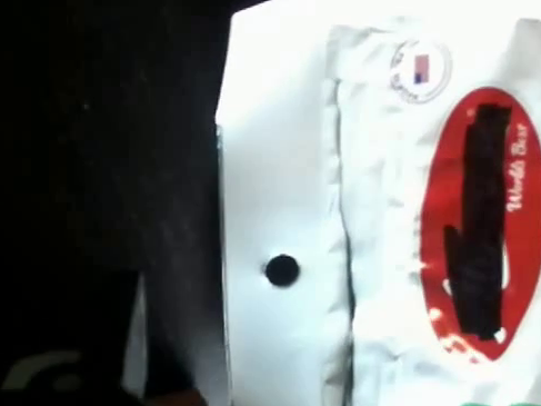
Could you tell me how far apart the spot at (228, 20) and the spot at (489, 130) really are (inches)? Use a full sentence.
The 3D distance between the spot at (228, 20) and the spot at (489, 130) comes to 3 inches.
Could you tell me how far apart the spot at (241, 334) and the spot at (187, 158) really are (inches)? Use a full sentence.
The 3D distance between the spot at (241, 334) and the spot at (187, 158) comes to 2 inches.
Could you tell me how far apart the spot at (366, 226) and the spot at (168, 324) really are (inches)? Use a full sentence.
The 3D distance between the spot at (366, 226) and the spot at (168, 324) comes to 2 inches.
Camera distance of the spot at (489, 130) (inches)? Use a full sentence.
From the viewpoint of this photo, the spot at (489, 130) is 8 inches away.
Depth reading at the spot at (168, 324) (inches)? Use a full sentence.
The photo places the spot at (168, 324) at a depth of 8 inches.
The spot at (228, 20) is how far from the camera (inches)? Use a full sentence.
The depth of the spot at (228, 20) is 7 inches.
What distance separates the spot at (241, 334) from the camera (inches)? Use a full sentence.
Looking through the camera, the spot at (241, 334) is about 8 inches away.
Say the depth of the spot at (366, 226). In inches, please. Use a full sentence.
The z-distance from the camera to the spot at (366, 226) is 8 inches.
